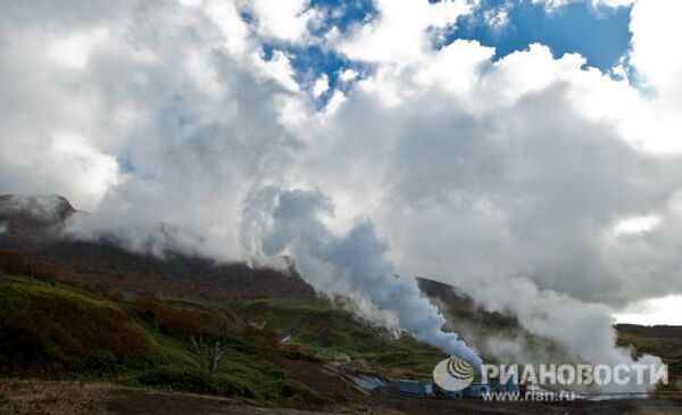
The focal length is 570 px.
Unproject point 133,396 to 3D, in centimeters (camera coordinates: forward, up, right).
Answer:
(4588, -1527, -1678)

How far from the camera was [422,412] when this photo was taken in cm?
7588

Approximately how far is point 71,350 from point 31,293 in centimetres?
1078

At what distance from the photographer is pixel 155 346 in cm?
7081

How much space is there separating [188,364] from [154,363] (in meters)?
5.45

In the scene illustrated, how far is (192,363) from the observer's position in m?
72.2

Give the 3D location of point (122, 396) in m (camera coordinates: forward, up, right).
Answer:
(44.84, -14.92, -17.30)

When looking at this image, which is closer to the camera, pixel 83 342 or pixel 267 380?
pixel 83 342

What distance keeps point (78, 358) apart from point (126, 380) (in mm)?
5194

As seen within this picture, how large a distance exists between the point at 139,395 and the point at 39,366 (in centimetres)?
1105

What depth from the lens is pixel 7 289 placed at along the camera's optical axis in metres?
60.5

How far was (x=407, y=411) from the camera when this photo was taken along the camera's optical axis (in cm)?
7606

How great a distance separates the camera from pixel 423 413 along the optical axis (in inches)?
2943

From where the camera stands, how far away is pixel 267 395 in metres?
65.4

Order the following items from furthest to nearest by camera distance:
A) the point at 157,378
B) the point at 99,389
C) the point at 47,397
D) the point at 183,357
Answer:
the point at 183,357
the point at 157,378
the point at 99,389
the point at 47,397

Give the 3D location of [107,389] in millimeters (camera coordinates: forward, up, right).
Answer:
(47156, -15125, -19426)

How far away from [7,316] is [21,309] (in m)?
2.57

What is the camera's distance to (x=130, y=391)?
157 feet

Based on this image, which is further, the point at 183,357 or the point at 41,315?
the point at 183,357

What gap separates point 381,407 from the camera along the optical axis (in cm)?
7631

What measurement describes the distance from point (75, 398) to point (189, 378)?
18.3 metres

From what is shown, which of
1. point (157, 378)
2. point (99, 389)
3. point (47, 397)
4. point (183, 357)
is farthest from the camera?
point (183, 357)

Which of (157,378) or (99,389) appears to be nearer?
(99,389)
